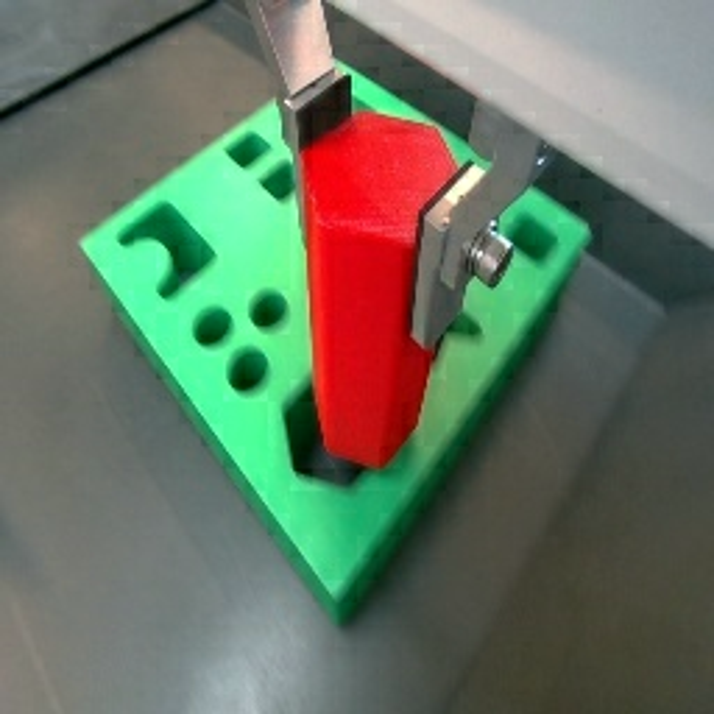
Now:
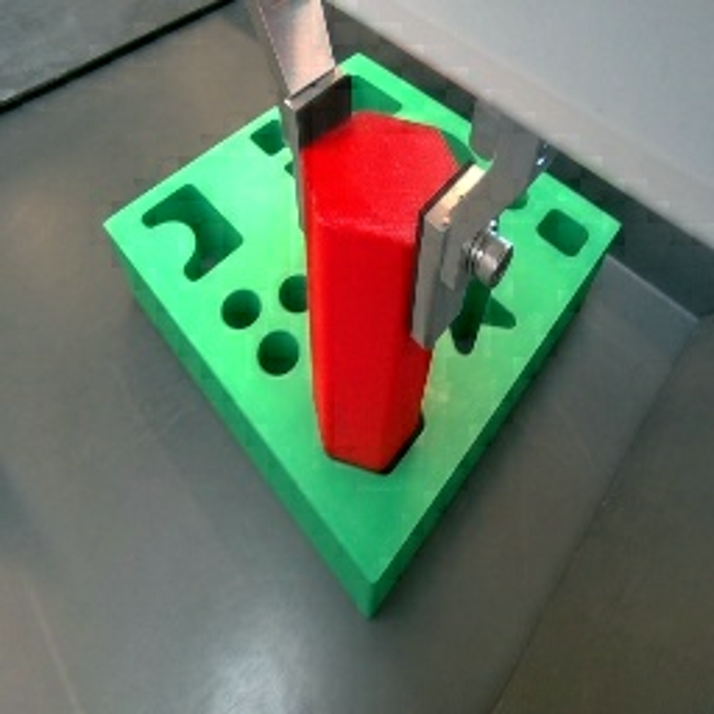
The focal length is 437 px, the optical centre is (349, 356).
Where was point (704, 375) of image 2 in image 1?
[667, 371]
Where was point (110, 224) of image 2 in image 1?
[87, 245]
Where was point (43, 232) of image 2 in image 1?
[23, 252]
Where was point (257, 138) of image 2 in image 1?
[233, 151]
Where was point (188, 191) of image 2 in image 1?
[163, 208]
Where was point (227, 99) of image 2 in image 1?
[205, 107]
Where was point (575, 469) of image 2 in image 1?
[545, 468]
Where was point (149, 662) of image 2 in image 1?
[132, 674]
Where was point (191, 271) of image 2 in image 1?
[167, 291]
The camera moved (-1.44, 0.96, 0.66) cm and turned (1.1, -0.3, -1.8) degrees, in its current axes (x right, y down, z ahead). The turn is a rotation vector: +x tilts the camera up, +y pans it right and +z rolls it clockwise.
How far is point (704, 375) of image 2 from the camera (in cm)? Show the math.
In image 1: (667, 371)
Lens distortion: small
Corrected for the turn = (667, 371) rotated by (-1.1, 0.3, 1.8) degrees = (670, 390)
Disparity in x = 670 - 704 = -34 px
Pixels from centre = 670 - 349 = 321 px
Depth = (focal length × move right - pixels from centre × move ahead) / disparity = (437 × (-1.44) - 321 × 0.66) / (-34) = (-629.28 - 211.86) / (-34) = -841.14 / (-34) = 24.7 cm
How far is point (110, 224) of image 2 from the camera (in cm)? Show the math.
In image 1: (87, 245)
Lens distortion: small, but non-square pixels can throw off triangulation
Depth ≈ 26.5 cm
